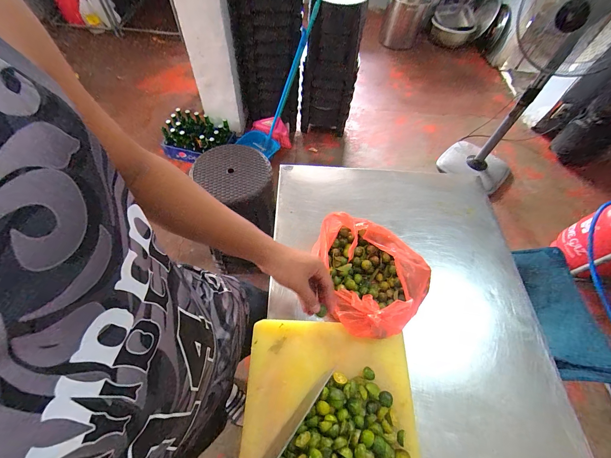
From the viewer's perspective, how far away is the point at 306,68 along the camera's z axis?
1.768 meters

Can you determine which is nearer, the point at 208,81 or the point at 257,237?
the point at 257,237

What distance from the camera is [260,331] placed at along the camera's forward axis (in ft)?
1.789

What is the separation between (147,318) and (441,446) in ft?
1.808

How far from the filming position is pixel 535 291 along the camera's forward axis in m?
1.084

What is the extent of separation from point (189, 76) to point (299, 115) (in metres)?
1.019

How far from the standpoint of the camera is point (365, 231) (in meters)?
0.643

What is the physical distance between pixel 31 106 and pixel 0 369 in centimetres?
14.1

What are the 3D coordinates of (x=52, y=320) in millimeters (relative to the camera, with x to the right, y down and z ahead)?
(-144, 52, 156)

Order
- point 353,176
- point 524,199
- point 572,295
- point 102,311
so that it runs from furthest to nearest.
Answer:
1. point 524,199
2. point 572,295
3. point 353,176
4. point 102,311

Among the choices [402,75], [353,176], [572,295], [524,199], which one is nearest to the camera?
[353,176]

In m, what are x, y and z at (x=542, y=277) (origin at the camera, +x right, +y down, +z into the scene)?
(0.936, 0.190, 1.086)

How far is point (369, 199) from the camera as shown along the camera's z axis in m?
0.767

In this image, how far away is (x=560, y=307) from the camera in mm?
1023

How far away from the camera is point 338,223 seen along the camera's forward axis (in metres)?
0.643

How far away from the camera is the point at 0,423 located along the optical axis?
0.448 feet

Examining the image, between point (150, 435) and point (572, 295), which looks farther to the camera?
point (572, 295)

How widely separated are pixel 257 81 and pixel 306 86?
1.084 ft

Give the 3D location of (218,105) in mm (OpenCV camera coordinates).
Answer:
(-574, -813, 1803)

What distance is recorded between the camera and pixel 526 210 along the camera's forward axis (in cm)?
167.9

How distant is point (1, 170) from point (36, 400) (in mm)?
126

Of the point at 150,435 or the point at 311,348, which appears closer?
the point at 150,435

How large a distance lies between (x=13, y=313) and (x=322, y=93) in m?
2.033
